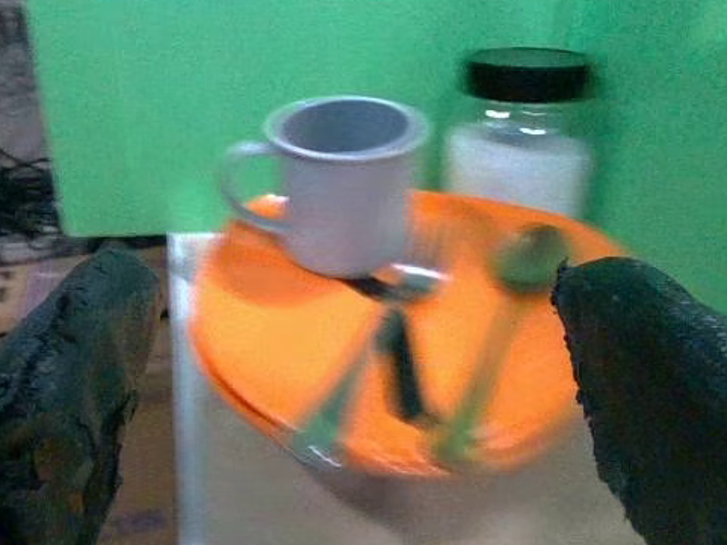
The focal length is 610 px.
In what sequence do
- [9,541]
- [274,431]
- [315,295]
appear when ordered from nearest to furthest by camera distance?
1. [9,541]
2. [274,431]
3. [315,295]

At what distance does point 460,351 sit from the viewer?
292 millimetres

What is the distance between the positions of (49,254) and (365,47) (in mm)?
733

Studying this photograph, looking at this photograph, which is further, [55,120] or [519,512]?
[55,120]

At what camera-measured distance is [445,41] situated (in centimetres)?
49.0

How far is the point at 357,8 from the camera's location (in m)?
0.469

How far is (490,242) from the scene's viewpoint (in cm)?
36.6

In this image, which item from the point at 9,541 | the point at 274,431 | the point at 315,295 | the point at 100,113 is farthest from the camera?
the point at 100,113

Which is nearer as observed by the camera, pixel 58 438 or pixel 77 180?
pixel 58 438

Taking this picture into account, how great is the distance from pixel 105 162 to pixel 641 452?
1.636ft

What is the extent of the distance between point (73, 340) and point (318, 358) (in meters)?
0.216

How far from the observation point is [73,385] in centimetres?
6.9

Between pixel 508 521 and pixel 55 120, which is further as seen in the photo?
pixel 55 120

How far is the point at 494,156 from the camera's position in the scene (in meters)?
0.442

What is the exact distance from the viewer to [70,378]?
6.9cm

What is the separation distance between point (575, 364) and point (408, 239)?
24.9 centimetres

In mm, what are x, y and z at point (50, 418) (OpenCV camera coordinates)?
(-34, 16, 64)

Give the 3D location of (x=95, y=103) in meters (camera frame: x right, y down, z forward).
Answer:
(-0.217, -0.137, 0.475)

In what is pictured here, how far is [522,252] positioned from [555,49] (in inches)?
9.55

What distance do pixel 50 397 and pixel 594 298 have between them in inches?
2.87

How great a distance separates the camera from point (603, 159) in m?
0.463

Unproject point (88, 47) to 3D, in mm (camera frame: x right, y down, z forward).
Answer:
(-216, -177, 456)

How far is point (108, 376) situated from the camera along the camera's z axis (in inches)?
3.06
